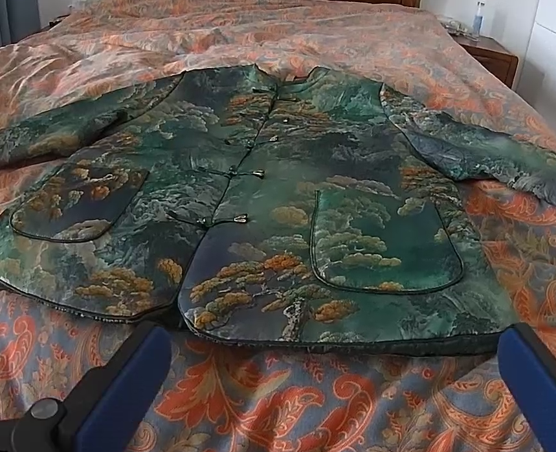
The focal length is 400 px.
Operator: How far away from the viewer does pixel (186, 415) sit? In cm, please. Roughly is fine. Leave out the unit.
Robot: 28
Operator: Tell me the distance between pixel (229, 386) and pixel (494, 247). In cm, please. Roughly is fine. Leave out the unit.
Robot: 32
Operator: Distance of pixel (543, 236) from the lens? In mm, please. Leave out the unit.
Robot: 416
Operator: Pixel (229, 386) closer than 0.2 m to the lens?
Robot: no
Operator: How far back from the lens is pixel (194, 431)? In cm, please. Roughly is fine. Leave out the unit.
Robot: 27
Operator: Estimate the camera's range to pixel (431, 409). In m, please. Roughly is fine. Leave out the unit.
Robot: 0.26
